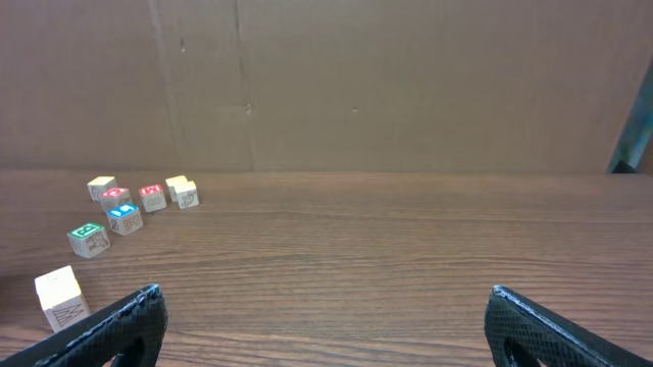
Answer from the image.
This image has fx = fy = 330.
> How far is the wooden block @ x=64, y=306 from where the fingertips are? No need to be exact. Say it as you would aloud.
Thirty-three centimetres.
